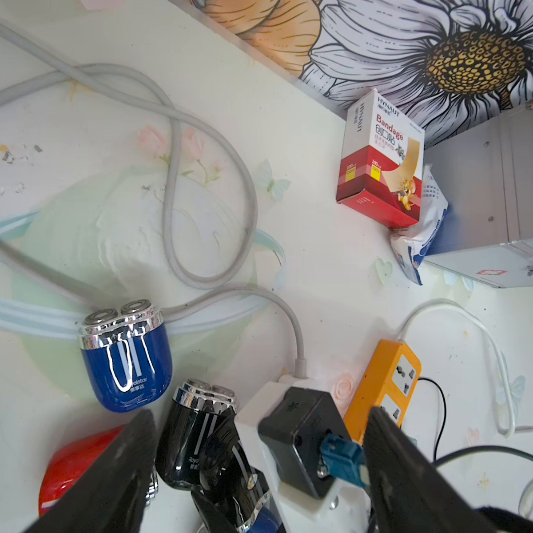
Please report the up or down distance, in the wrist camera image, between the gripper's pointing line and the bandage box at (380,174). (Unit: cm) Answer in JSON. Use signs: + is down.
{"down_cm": -0.9}

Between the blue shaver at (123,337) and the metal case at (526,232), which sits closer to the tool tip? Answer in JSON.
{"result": "blue shaver"}

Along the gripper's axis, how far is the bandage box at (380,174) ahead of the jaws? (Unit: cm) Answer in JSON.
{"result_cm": 30.1}

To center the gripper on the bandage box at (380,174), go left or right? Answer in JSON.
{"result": "right"}

